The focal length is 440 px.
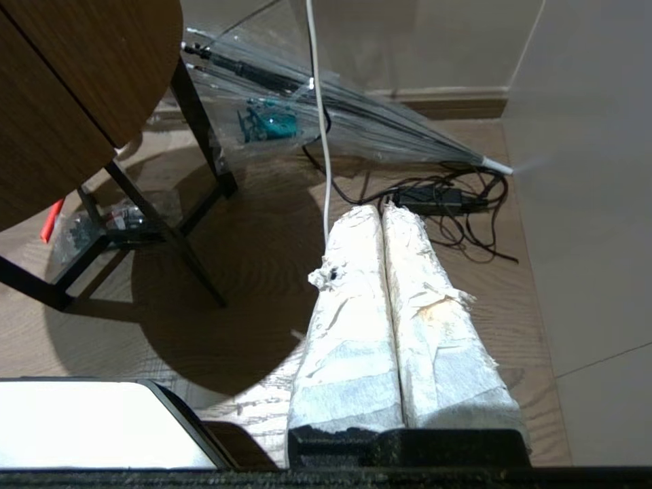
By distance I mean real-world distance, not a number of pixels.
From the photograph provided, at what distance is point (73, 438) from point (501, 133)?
2.693ft

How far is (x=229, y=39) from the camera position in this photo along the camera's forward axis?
2.344ft

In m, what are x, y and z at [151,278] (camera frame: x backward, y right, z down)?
(-0.779, -0.307, 0.061)

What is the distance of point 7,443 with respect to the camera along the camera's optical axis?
43.6cm

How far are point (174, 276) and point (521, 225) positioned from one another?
614 mm

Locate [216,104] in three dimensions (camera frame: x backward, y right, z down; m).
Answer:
(-0.730, -0.182, -0.232)

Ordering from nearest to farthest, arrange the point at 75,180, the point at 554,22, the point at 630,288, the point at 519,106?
the point at 75,180 → the point at 630,288 → the point at 554,22 → the point at 519,106

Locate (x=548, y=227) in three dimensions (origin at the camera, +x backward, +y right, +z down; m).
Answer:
(-0.677, 0.352, -0.026)

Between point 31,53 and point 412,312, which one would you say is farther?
point 31,53

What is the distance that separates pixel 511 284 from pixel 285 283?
0.380m

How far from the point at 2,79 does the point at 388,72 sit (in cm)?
63.6

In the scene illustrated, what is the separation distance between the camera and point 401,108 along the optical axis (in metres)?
0.789

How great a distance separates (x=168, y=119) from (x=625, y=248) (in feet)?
2.740

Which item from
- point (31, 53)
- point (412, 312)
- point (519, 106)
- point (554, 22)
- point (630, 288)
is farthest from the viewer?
point (519, 106)

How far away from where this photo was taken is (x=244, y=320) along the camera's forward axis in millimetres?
742

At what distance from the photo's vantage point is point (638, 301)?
0.452 meters

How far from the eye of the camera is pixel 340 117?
748 millimetres

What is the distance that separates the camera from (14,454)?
433mm

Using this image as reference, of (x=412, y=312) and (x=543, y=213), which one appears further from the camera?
(x=543, y=213)

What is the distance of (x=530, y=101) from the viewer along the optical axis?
0.722 meters

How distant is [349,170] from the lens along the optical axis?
848 millimetres

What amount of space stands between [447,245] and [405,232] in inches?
26.54

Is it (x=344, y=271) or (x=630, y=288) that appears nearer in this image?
(x=344, y=271)
